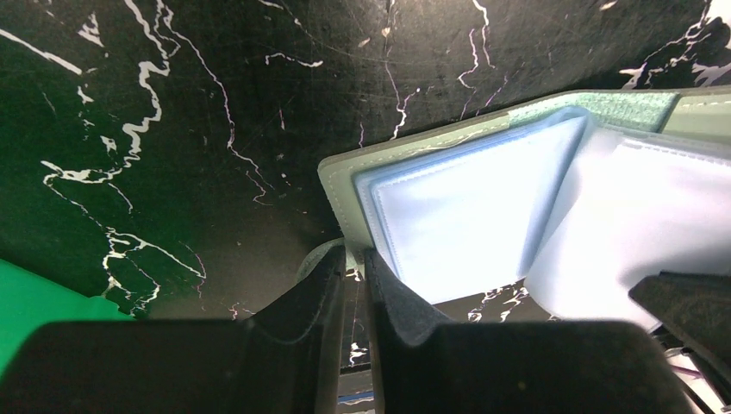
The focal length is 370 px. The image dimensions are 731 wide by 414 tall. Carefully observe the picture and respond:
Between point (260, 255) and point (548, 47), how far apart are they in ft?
0.379

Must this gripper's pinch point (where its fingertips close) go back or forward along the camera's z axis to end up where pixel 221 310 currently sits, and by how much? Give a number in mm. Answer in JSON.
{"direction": "forward", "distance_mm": 22}

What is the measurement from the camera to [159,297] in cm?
15.4

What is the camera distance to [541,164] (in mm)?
119

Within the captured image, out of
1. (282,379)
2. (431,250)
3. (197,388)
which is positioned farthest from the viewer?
(431,250)

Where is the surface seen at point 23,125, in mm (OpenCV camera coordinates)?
(-79, -20, 86)

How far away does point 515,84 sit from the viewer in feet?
0.334

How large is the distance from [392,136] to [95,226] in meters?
0.097

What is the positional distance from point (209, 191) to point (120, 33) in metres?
0.049

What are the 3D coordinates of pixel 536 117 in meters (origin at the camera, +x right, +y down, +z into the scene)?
(0.053, -0.028, 0.110)

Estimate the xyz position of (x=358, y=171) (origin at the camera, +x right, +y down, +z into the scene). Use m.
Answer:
(0.000, -0.012, 0.114)

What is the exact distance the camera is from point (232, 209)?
121 millimetres

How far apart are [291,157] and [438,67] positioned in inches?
1.85

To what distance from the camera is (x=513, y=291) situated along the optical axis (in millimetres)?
213

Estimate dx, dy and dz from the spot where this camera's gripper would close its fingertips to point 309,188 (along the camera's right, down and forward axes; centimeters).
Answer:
(-1.3, -2.5, -3.0)

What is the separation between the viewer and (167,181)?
0.107 metres

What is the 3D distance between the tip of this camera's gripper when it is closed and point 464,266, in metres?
0.048

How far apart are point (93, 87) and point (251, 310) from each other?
12.0cm

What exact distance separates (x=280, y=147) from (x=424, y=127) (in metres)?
0.042

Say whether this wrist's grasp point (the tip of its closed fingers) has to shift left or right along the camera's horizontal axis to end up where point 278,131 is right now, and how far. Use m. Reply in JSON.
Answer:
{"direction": "left", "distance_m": 0.019}

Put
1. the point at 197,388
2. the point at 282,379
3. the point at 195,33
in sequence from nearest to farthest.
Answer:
1. the point at 197,388
2. the point at 282,379
3. the point at 195,33

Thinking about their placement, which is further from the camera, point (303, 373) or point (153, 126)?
point (153, 126)

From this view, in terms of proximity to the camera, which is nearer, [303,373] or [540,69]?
[303,373]

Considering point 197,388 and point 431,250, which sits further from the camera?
point 431,250

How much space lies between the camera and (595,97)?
106 millimetres

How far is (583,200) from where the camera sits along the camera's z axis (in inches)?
4.94

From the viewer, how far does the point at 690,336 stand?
0.122 metres
